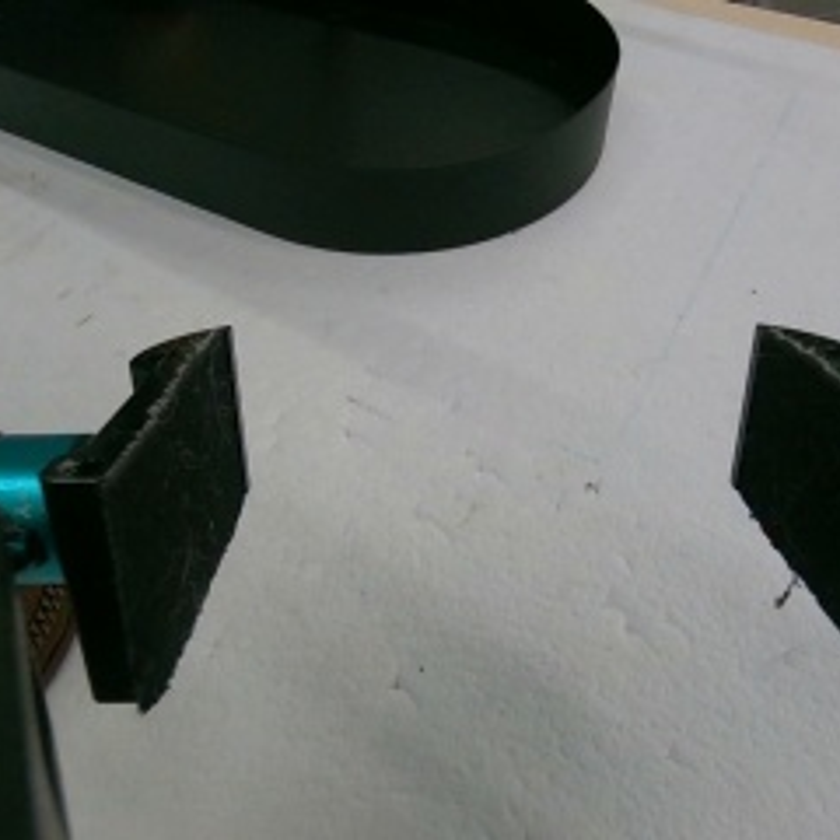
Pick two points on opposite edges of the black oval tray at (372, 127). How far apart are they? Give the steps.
True size ~ 21.5 cm
Edges: (1, 126), (603, 126)
Size in pixels = 603 - 1 = 602 px
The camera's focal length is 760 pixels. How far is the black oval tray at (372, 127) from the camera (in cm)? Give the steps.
Distance = focal length * true size / size in pixels = 760 * 21.5 / 602 = 27.1 cm
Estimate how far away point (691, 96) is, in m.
0.292
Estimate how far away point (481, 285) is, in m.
0.223
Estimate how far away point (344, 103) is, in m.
0.290
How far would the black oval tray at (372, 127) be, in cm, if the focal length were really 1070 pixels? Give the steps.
Distance = focal length * true size / size in pixels = 1070 * 21.5 / 602 = 38.2 cm
